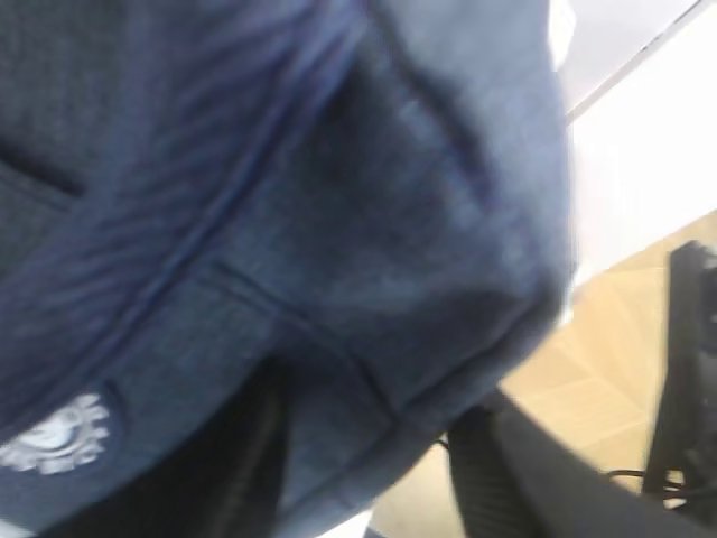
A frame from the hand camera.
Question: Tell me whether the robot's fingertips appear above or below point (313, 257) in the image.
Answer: below

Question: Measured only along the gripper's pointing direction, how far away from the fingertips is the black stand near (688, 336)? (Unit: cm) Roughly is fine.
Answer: 24

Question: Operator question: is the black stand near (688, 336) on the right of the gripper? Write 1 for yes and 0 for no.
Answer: 1

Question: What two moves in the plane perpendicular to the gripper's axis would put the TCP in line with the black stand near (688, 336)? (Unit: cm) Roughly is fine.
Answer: right: 22 and down: 12

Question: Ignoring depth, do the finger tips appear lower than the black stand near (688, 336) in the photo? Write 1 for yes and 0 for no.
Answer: 1

